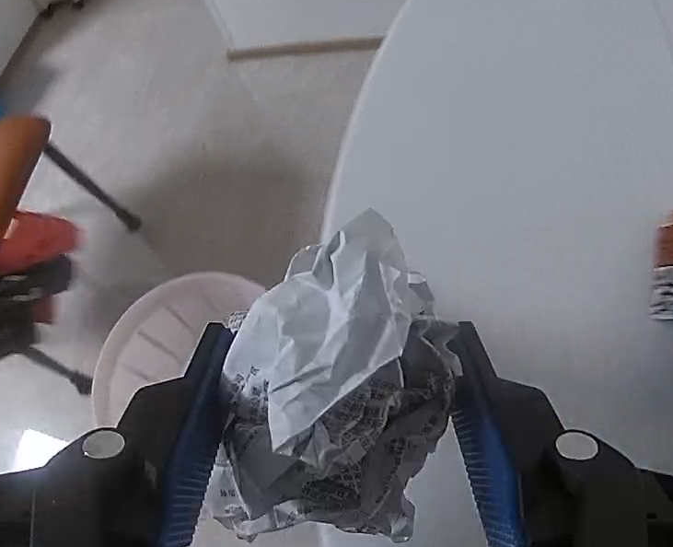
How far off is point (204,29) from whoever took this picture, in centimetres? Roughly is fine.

approx. 168 cm

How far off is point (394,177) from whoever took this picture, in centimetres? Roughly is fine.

approx. 35 cm

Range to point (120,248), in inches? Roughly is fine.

approx. 54 in

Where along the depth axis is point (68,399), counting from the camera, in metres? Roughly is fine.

approx. 1.21 m

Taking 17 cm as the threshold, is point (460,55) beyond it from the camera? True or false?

true

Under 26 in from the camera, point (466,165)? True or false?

true

